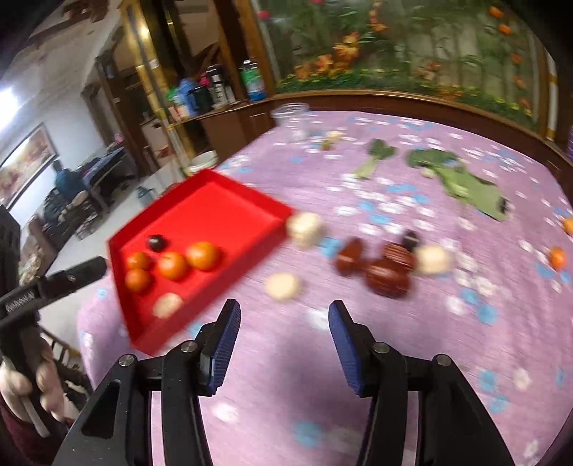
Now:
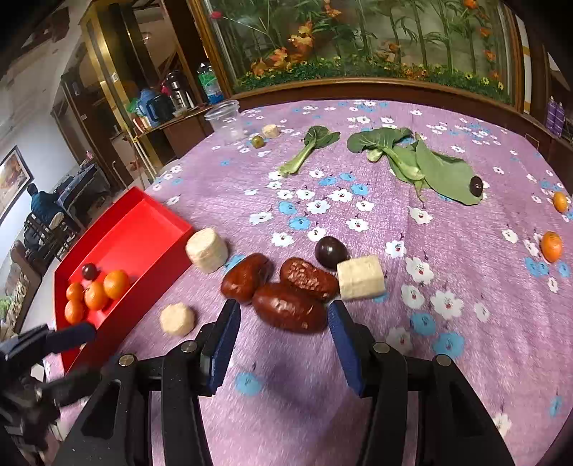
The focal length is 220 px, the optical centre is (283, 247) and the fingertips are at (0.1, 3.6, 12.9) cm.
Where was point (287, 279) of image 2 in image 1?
[385, 257]
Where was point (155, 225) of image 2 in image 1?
[233, 205]
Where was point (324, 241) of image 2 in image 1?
[407, 233]
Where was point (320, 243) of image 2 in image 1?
[403, 234]
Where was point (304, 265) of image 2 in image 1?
[396, 248]
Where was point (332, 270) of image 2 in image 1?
[412, 253]
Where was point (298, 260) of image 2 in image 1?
[391, 244]
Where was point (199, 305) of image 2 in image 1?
[303, 276]
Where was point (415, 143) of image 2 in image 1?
[461, 166]
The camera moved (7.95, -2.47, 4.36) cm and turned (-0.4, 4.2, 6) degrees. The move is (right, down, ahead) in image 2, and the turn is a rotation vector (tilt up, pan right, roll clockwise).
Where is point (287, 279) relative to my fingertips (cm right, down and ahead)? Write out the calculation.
Match in image 1: (385, 257)
Lens distortion: too large to triangulate
Depth ≈ 15.5 cm
Right of the camera = (x − centre x) × depth / focal length = (287 − 283) × 15.5 / 220 = 0.3 cm
Down from the camera = (y − centre y) × depth / focal length = (279 − 247) × 15.5 / 220 = 2.3 cm
From the fingertips = (right, down, depth) − fingertips = (0.3, 2.3, 15.5) − (0.1, 3.6, 12.9) = (0.2, -1.3, 2.6) cm
Between the fingers? no
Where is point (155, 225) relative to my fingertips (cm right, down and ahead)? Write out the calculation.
Match in image 1: (233, 205)
Lens distortion: too large to triangulate
Depth ≈ 27.8 cm
Right of the camera ≈ -18.4 cm
Down from the camera ≈ -3.2 cm
From the fingertips = (right, down, depth) − fingertips = (-18.4, -3.2, 27.8) − (0.1, 3.6, 12.9) = (-18.5, -6.8, 14.9) cm
Between the fingers? no
